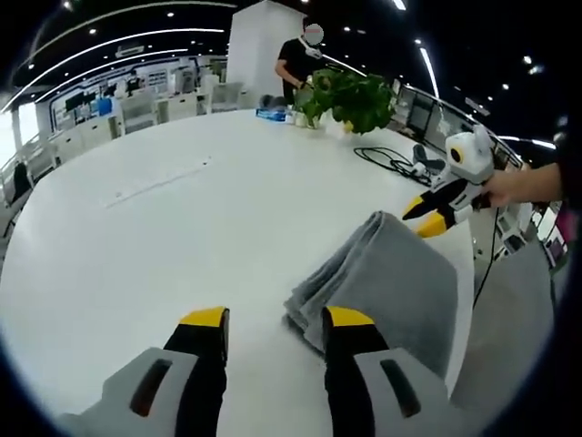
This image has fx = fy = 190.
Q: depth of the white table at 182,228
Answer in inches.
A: 9.5 inches.
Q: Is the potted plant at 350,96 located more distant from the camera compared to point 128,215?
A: Yes.
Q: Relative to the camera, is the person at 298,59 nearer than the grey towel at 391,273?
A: No.
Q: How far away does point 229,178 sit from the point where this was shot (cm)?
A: 34.9 centimeters.
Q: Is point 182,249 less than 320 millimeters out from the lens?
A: Yes.
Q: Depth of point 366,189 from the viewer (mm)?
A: 395 millimeters.
